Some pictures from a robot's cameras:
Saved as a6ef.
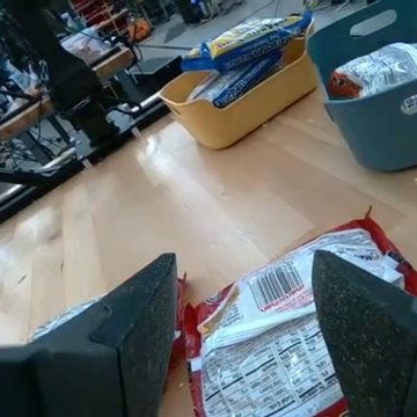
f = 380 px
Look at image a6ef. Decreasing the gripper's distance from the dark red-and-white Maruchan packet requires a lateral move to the right.
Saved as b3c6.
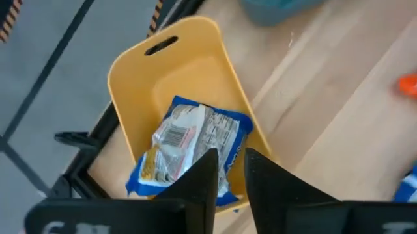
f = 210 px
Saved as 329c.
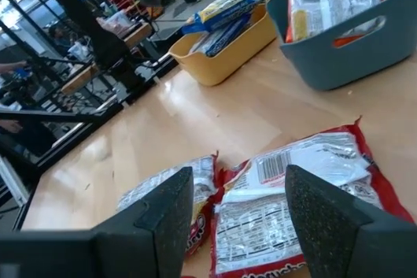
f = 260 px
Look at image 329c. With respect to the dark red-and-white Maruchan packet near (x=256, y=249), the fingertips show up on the left side of the frame.
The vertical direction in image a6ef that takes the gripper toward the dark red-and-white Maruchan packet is down.
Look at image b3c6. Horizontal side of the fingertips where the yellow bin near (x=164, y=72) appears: left
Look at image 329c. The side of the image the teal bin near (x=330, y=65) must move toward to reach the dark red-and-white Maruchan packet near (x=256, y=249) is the left.
